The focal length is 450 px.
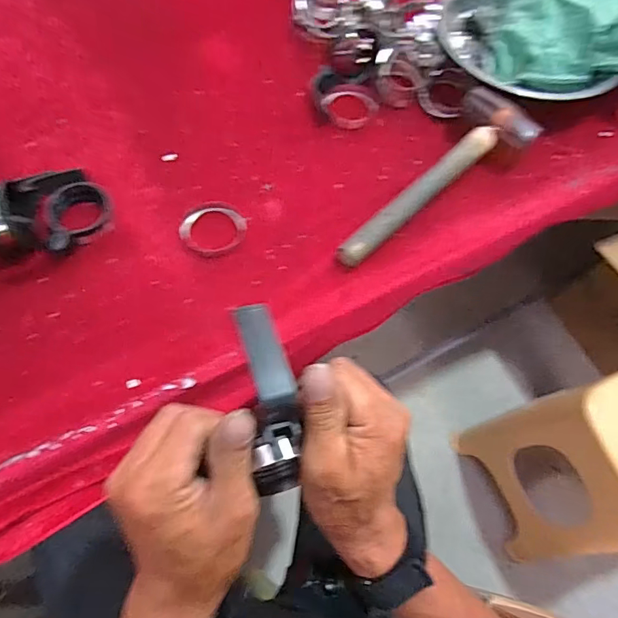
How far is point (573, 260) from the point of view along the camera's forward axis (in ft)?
4.279

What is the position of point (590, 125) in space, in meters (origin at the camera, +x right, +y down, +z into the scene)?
(0.393, -0.250, 0.682)

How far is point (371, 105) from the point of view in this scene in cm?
67.3

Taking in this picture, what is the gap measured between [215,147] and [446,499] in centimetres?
98.0

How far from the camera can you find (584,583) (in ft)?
3.457

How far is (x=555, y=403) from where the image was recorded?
2.857ft

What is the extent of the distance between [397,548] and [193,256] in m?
0.389

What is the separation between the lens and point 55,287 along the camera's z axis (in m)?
0.502

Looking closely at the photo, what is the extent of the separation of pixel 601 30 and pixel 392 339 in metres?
0.873

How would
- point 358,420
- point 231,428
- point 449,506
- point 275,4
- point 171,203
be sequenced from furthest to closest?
point 449,506
point 275,4
point 171,203
point 358,420
point 231,428

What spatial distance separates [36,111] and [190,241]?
1.011 feet

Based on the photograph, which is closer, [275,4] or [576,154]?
[576,154]

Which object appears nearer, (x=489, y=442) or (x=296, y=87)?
(x=296, y=87)

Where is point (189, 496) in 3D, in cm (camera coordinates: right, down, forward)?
(-6.6, 10.4, 23.2)

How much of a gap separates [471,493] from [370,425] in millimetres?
1045

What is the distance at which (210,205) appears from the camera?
574 mm

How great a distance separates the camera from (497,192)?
612 millimetres

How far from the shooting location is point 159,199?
0.565 meters

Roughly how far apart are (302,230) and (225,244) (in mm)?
97

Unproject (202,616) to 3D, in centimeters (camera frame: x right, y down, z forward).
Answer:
(-6.5, 18.9, 24.7)

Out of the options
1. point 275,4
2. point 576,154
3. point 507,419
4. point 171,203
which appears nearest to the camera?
point 171,203

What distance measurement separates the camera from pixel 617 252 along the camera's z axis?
95.8 centimetres

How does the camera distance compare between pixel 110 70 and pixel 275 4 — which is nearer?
pixel 110 70
